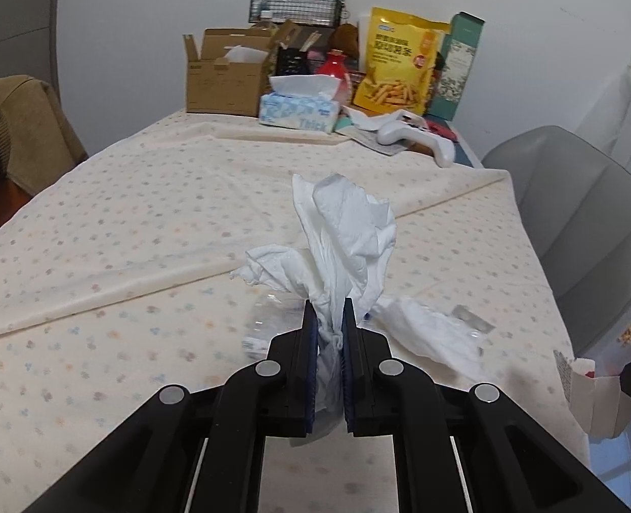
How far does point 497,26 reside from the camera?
65.7 centimetres

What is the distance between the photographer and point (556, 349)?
0.244 m

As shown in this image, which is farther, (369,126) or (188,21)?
(188,21)

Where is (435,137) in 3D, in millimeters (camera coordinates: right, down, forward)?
(224, -219, 521)

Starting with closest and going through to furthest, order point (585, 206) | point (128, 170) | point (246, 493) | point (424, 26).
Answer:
point (246, 493), point (128, 170), point (585, 206), point (424, 26)

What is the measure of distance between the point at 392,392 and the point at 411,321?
0.141 metres

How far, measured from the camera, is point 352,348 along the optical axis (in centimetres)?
9.0

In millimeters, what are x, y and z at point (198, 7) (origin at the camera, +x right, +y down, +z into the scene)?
(-423, -854, 771)

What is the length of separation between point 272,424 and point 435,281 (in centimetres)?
26.8

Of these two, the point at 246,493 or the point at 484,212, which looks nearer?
the point at 246,493

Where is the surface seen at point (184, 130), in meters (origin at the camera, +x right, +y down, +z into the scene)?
(-0.216, -0.202, 0.448)

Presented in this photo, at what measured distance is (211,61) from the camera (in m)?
0.505

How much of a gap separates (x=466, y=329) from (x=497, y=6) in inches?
40.41

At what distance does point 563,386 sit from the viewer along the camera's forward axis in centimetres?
21.0

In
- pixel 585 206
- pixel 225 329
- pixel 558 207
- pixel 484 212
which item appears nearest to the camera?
pixel 225 329

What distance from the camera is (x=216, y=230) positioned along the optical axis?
1.014 feet

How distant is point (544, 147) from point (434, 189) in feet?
1.335

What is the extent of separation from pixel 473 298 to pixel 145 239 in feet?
1.112

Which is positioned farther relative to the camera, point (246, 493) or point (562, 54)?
point (562, 54)

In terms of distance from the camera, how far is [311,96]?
524 millimetres

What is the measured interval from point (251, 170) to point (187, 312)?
0.235 meters

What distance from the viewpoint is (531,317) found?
0.901 feet

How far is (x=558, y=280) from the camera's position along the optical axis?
1.672 feet
